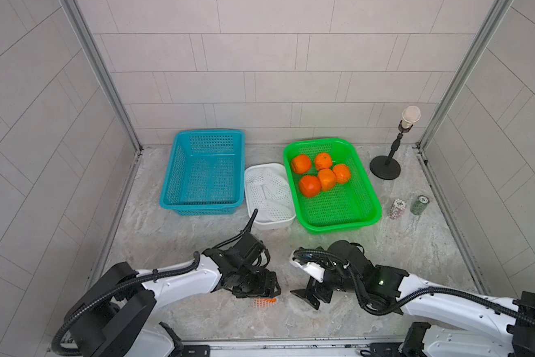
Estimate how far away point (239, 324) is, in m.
0.80
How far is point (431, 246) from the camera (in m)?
0.94
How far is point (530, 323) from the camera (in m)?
0.42
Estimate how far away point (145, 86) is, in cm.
104.6
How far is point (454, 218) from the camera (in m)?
1.06
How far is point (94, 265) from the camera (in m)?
0.94
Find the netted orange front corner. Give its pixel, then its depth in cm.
(342, 173), 105.7 cm
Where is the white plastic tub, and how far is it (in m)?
(268, 185), 1.004 m
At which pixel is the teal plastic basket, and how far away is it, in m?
(204, 174), 1.125 m
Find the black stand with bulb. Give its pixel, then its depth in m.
(386, 168), 1.140 m
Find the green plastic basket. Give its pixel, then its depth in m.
(332, 190), 1.076 m
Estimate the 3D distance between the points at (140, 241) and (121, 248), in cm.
5.5
